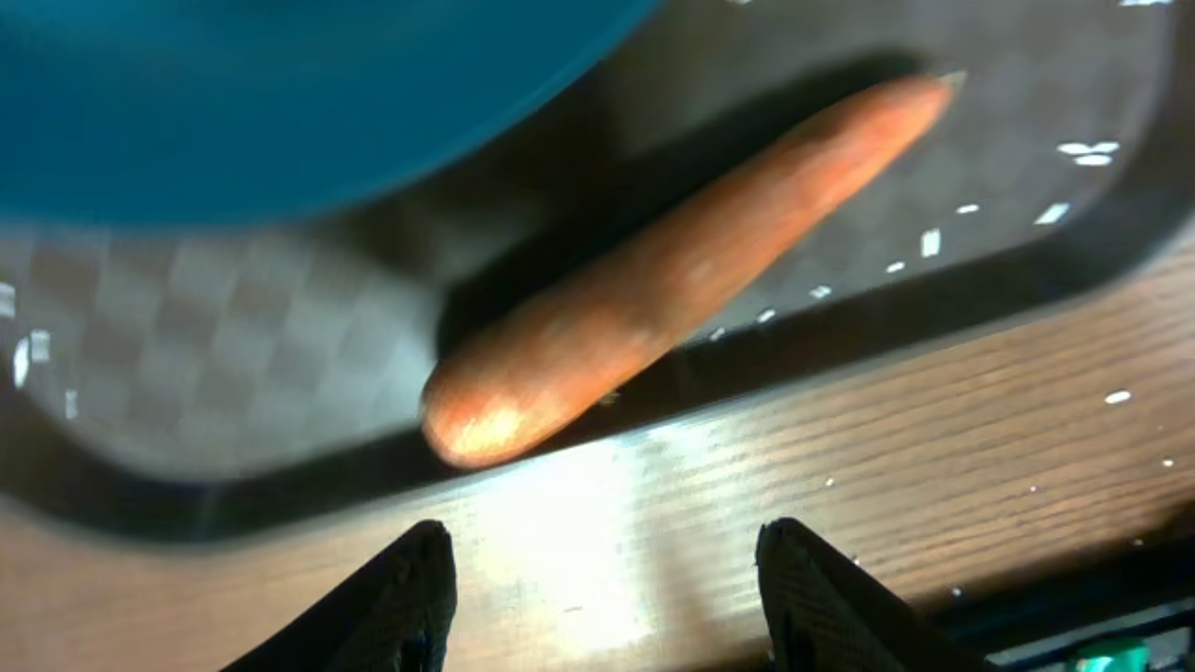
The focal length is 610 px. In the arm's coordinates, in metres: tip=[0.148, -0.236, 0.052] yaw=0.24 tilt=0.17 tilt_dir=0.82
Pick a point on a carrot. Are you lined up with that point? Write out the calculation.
Carrot: pixel (600, 325)
Spot straight below the gripper: (573, 437)
Offset right in the image ~ 0.005 m
Offset up in the image ~ 0.025 m
Image right, in the arm's axes = (cos(yaw), sin(yaw)) = (cos(0.24), sin(0.24)) = (0.971, 0.238)
Image up, in the arm's axes = (-sin(yaw), cos(yaw)) = (-0.238, 0.971)
Move = offset right * image right + offset up * image up = 0.005 * (0.971, 0.238) + 0.025 * (-0.238, 0.971) = (-0.001, 0.025) m
New position = tip + move = (0.148, -0.236) + (-0.001, 0.025) = (0.147, -0.211) m
Distance to move = sqrt((-0.001)**2 + 0.025**2) = 0.025 m
Lined up (within 0.02 m)? 0.025 >= 0.02, so no
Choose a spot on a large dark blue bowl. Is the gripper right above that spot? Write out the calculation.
Large dark blue bowl: pixel (200, 111)
Spot straight below the gripper: (573, 437)
Offset right in the image ~ -0.070 m
Offset up in the image ~ 0.064 m
Image right, in the arm's axes = (cos(yaw), sin(yaw)) = (cos(0.24), sin(0.24)) = (0.971, 0.238)
Image up, in the arm's axes = (-sin(yaw), cos(yaw)) = (-0.238, 0.971)
Move = offset right * image right + offset up * image up = -0.070 * (0.971, 0.238) + 0.064 * (-0.238, 0.971) = (-0.083, 0.045) m
New position = tip + move = (0.148, -0.236) + (-0.083, 0.045) = (0.065, -0.191) m
Distance to move = sqrt((-0.083)**2 + 0.045**2) = 0.094 m
Lined up (within 0.02 m)? 0.094 >= 0.02, so no
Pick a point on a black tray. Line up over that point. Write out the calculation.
Black tray: pixel (210, 420)
Spot straight below the gripper: (573, 437)
Offset right in the image ~ -0.084 m
Offset up in the image ~ -0.005 m (measured in the arm's xy plane; from this camera angle, the point appears above the landing spot)
Image right, in the arm's axes = (cos(yaw), sin(yaw)) = (cos(0.24), sin(0.24)) = (0.971, 0.238)
Image up, in the arm's axes = (-sin(yaw), cos(yaw)) = (-0.238, 0.971)
Move = offset right * image right + offset up * image up = -0.084 * (0.971, 0.238) + (-0.005) * (-0.238, 0.971) = (-0.080, -0.025) m
New position = tip + move = (0.148, -0.236) + (-0.080, -0.025) = (0.068, -0.261) m
Distance to move = sqrt((-0.080)**2 + (-0.025)**2) = 0.084 m
Lined up to begin with (within 0.02 m)? 0.084 >= 0.02, so no
